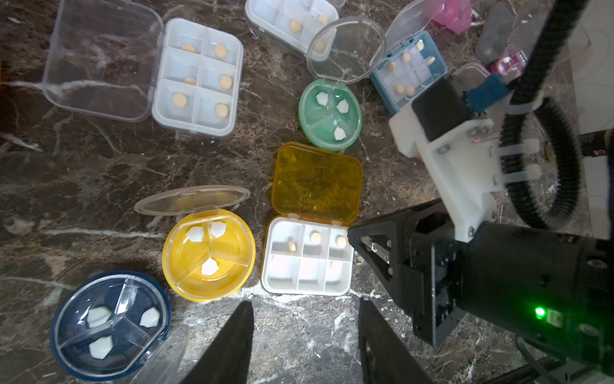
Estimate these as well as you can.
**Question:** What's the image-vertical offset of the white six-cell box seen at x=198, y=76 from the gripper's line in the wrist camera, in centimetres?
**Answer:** up: 8.8

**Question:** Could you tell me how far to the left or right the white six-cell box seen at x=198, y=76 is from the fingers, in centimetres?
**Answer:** left: 9.9

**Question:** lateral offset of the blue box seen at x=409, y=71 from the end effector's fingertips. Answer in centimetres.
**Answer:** right: 14.0

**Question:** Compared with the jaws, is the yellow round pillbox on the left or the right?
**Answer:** left

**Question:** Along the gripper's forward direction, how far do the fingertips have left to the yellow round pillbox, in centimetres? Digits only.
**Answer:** 8.9

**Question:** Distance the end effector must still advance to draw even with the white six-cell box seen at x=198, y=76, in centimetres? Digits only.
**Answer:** 16.3

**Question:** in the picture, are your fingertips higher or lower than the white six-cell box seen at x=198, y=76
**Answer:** lower

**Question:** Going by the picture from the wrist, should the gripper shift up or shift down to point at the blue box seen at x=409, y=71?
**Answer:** up

